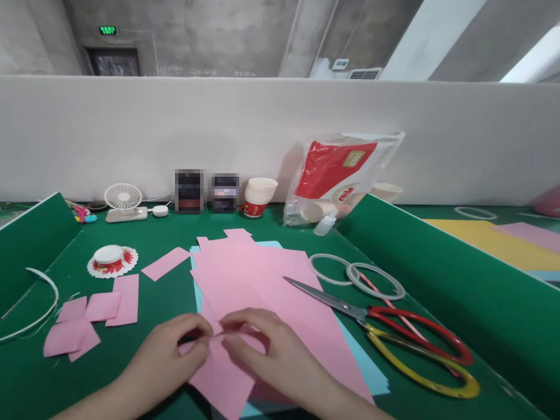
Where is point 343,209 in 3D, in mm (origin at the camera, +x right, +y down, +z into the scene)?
(163, -3, 649)

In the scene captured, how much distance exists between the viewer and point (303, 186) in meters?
0.495

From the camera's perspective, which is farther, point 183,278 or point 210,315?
point 183,278

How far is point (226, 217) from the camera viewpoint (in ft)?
1.801

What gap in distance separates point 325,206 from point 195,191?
358 mm

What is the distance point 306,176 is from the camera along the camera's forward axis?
19.02 inches

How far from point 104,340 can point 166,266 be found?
0.544 feet

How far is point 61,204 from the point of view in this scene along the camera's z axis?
0.871 feet

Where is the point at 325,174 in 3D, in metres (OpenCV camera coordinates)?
(0.089, -0.102, 0.481)

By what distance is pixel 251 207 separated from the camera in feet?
1.802

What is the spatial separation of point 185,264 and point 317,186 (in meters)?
0.370

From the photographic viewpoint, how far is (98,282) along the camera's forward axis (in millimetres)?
249

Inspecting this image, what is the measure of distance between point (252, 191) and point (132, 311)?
0.422m

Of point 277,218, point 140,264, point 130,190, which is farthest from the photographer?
point 277,218

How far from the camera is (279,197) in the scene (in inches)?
26.85

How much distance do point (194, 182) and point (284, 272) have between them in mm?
384

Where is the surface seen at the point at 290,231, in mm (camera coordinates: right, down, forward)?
(25, 75, 560)

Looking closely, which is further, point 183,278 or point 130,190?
point 130,190

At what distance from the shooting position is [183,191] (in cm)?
51.7

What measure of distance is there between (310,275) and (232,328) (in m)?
0.223

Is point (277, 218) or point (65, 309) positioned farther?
point (277, 218)

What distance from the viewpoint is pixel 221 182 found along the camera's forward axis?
536mm

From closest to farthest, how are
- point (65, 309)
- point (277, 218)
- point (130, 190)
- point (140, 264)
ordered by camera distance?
point (65, 309)
point (140, 264)
point (130, 190)
point (277, 218)
